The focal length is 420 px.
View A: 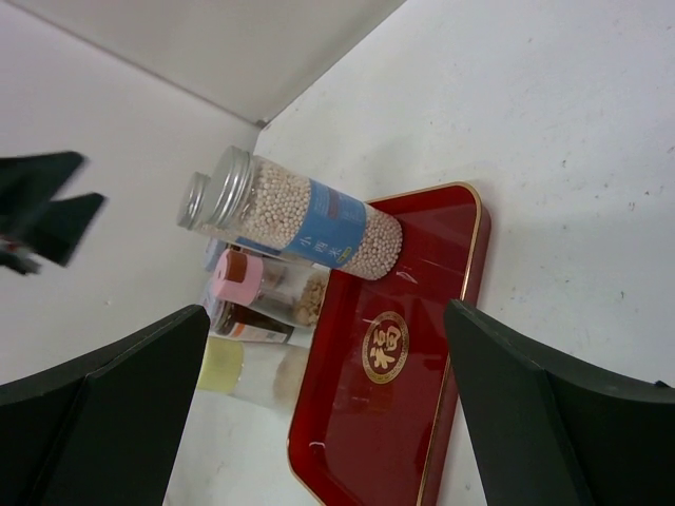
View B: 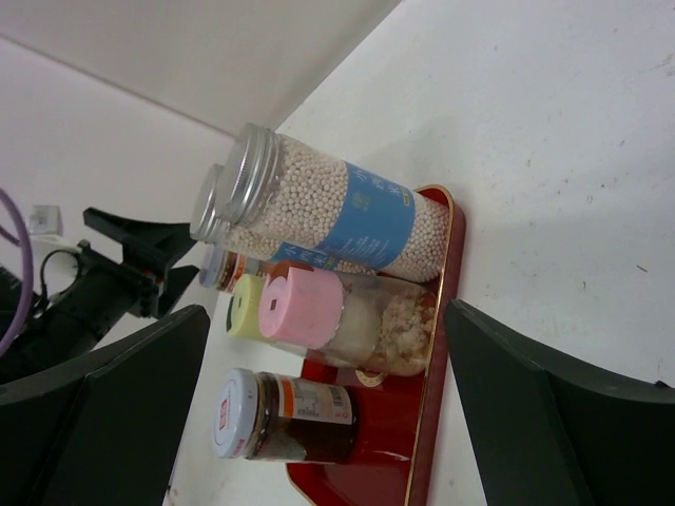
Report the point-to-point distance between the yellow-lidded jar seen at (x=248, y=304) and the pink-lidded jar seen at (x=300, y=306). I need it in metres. 0.071 m
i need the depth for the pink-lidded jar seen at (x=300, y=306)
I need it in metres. 0.225 m
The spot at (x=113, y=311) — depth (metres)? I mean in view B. 0.415 m
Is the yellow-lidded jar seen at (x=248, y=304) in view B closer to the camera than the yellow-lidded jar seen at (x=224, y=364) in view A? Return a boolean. True
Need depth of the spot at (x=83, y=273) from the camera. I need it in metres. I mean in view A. 0.751 m
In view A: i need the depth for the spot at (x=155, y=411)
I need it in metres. 0.107 m
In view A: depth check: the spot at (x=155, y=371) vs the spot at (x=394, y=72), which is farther The spot at (x=394, y=72)
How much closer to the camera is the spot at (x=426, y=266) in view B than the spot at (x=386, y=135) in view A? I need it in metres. 0.145 m
